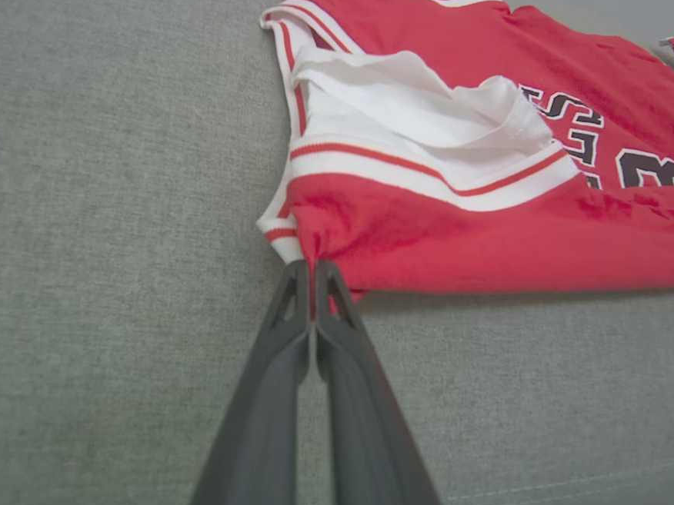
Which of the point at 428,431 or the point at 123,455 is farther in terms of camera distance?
the point at 428,431

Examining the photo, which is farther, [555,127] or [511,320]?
[555,127]

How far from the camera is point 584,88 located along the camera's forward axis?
0.261m

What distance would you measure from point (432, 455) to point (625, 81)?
0.992ft

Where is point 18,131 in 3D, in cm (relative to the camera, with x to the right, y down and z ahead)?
(-12.1, -4.6, 13.4)

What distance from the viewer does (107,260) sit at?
0.129 metres

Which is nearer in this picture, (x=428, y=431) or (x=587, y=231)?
(x=428, y=431)

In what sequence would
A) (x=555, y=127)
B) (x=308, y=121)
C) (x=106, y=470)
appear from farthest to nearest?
(x=555, y=127)
(x=308, y=121)
(x=106, y=470)

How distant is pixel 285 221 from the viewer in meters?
0.125

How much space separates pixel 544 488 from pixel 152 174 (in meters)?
0.202

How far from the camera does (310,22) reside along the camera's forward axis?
0.194 meters

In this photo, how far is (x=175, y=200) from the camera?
0.475 ft

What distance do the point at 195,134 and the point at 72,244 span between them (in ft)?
0.216

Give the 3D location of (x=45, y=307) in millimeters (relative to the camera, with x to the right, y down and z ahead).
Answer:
(-95, 18, 119)

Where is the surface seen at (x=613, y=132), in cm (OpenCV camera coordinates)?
(18.5, -8.1, 25.2)

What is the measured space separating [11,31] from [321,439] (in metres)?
0.213

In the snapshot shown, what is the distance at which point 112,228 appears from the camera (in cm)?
13.3

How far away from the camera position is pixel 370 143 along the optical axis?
132 mm

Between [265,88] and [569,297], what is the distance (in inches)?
7.30

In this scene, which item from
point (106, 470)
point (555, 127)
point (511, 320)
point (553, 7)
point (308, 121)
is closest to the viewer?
point (106, 470)

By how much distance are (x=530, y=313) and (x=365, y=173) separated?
4.52 inches

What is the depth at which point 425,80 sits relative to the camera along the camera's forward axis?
17.5cm

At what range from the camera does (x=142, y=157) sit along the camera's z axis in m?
0.147
